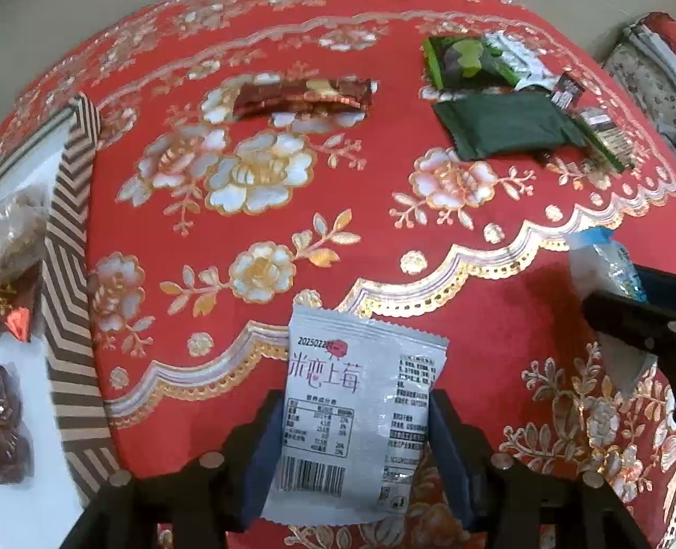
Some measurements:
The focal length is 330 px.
Question: Depth comparison between the barcode at (312,475) and the green-and-black packet at (458,58): which is farther?
Answer: green-and-black packet

Question: I'd like to know which is nearer the camera: the red floral-patterned tablecloth at (465,320) or the brown candy bar wrapper at (302,97).
Answer: red floral-patterned tablecloth

Question: How far from the green-and-black packet at (458,58) is the brown candy bar wrapper at (302,97)? (in mm) Number only.
Answer: 111

Question: is the dark green flat pouch at (508,125) further away than 350mm from cam
Answer: no

Question: Let me know the depth of pixel (166,374). (in mm) Number only.
Answer: 127

Question: What's the range from the camera to pixel (326,513)? (in mm) Number only.
Answer: 91

